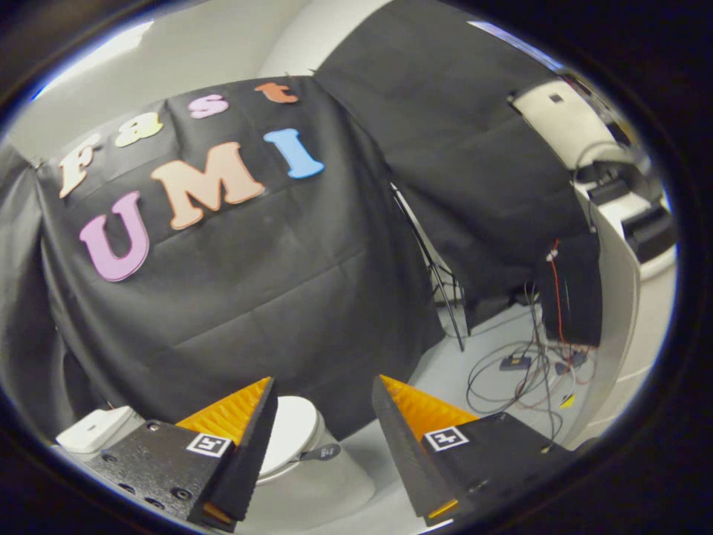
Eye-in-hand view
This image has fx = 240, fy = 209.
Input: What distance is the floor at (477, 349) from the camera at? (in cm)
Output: 71.6 cm
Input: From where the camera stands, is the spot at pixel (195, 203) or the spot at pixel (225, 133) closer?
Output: The spot at pixel (195, 203)
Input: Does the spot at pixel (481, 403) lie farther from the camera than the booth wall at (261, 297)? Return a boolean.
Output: False
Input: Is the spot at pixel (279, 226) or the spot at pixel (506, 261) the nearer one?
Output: The spot at pixel (279, 226)
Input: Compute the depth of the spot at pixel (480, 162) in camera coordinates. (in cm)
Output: 78.6 cm
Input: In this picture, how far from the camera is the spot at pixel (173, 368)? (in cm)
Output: 49.5 cm
